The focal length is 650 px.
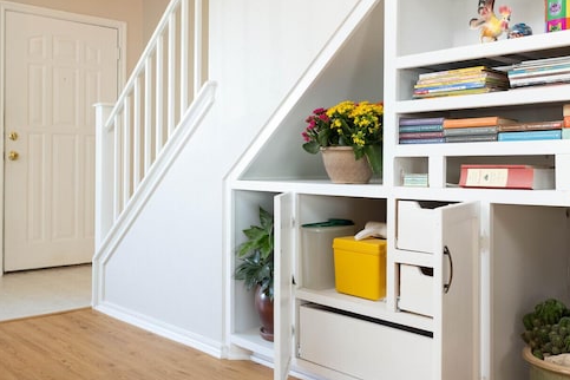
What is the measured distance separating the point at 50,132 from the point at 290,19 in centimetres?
312

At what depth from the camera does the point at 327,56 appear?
2.40 meters

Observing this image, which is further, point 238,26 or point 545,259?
point 238,26

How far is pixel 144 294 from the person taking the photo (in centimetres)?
343

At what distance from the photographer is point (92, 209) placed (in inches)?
209

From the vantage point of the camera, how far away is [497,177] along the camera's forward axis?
192cm

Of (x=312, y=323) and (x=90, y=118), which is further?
(x=90, y=118)

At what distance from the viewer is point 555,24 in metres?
1.87

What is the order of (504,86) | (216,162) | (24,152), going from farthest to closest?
(24,152) > (216,162) > (504,86)

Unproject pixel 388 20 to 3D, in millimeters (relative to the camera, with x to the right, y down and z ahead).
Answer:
(349, -569, 2158)

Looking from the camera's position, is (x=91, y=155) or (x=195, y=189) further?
(x=91, y=155)

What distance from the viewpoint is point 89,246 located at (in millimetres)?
5293

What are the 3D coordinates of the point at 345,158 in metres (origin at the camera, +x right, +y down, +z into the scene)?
(0.22, -0.12, 2.39)

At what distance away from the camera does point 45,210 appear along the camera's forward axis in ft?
16.6

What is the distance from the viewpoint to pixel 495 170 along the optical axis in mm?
1934

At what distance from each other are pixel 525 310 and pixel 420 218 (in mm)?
453

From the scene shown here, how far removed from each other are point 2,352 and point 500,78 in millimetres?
2398

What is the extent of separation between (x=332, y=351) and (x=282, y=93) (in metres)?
1.01

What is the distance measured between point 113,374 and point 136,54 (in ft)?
11.3

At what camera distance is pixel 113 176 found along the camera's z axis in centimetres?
388

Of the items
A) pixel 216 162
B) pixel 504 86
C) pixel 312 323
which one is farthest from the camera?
pixel 216 162

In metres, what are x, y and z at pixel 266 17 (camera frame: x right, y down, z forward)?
(-0.08, -0.71, 2.66)

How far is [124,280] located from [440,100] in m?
2.21
